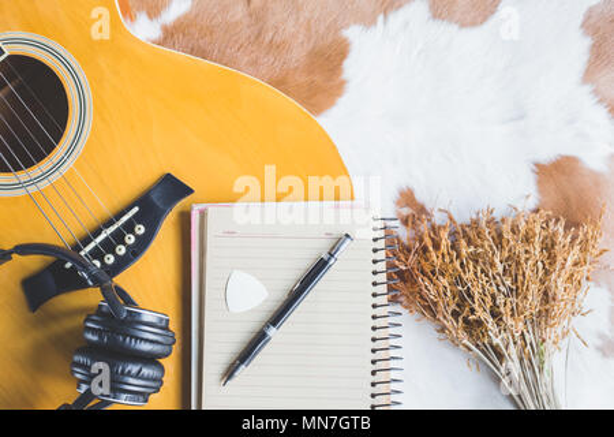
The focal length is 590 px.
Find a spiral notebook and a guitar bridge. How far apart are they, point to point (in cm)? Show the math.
Spiral notebook: at (315, 332), depth ≈ 46.4 cm
Guitar bridge: at (107, 245), depth ≈ 45.2 cm
Offset in the image plane ≈ 17.3 cm
Depth offset = 46.4 - 45.2 = 1.2 cm
Straight-line distance = √(offset in the image plane² + depth offset²) = √(17.3² + 1.2²) = 17.3 cm
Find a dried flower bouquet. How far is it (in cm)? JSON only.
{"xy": [501, 290], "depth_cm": 49.1}
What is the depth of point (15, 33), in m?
0.465
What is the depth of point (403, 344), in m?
0.537
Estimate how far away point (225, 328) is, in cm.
46.3
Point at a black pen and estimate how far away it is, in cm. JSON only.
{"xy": [287, 307], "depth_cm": 45.7}
